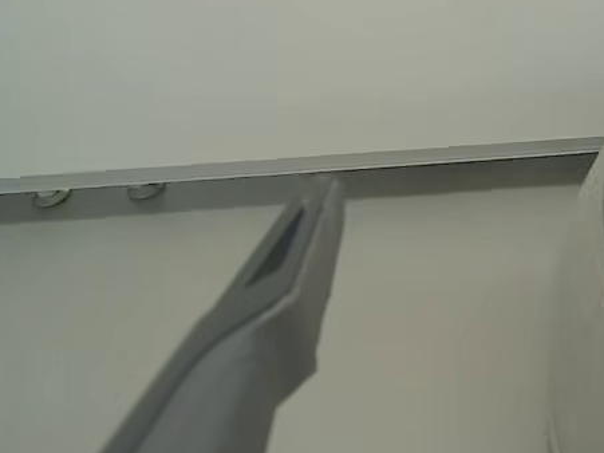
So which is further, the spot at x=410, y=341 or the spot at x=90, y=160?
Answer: the spot at x=90, y=160
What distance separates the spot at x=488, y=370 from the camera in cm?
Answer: 53.8 centimeters
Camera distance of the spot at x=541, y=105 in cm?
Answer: 57.3 centimeters
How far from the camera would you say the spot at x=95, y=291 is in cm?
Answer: 69.4 centimeters
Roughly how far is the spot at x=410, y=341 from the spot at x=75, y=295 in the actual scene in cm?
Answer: 32.8 centimeters
